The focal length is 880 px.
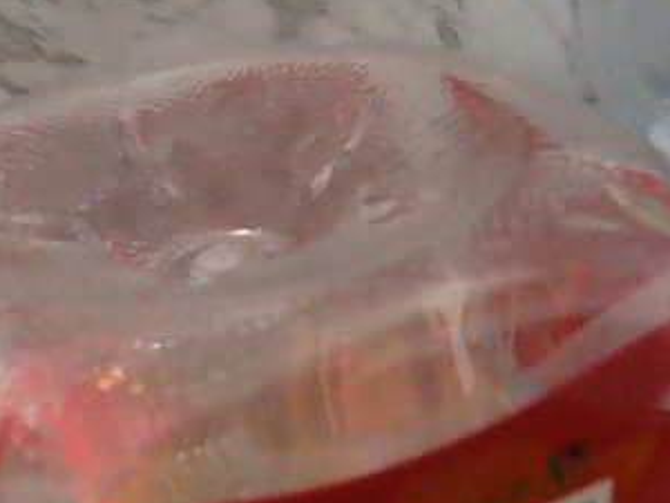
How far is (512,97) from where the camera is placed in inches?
4.52

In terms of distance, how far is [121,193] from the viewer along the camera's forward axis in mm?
94

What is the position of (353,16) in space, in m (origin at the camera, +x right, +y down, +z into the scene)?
(0.002, -0.027, 0.101)

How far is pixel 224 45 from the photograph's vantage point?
9.5 centimetres

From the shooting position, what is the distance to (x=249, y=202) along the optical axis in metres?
0.098

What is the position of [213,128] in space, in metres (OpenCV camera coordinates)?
(-0.014, -0.014, 0.098)

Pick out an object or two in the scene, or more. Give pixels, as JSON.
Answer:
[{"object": "red-labelled bottle", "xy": [235, 407]}]

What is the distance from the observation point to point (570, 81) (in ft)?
0.391

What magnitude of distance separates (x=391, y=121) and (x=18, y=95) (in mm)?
44

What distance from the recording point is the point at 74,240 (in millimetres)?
91

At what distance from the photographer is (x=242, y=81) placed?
0.097 m

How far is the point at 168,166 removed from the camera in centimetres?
9.6
